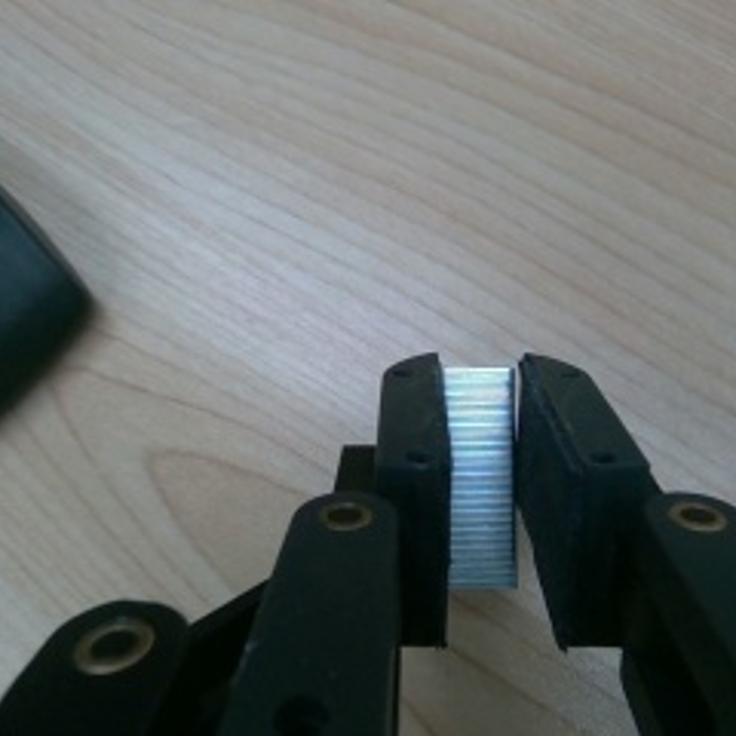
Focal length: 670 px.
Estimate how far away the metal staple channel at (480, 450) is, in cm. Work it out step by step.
True size ≈ 3.2 cm
Edges: (479, 369), (482, 586)
Size in pixels = √((482 − 479)² + (586 − 369)²) = 217 px
Depth = focal length × true size / size in pixels = 670 × 3.2 / 217 = 9.9 cm
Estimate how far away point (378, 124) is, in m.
0.152
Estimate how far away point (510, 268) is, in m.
0.140
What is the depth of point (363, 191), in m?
0.147
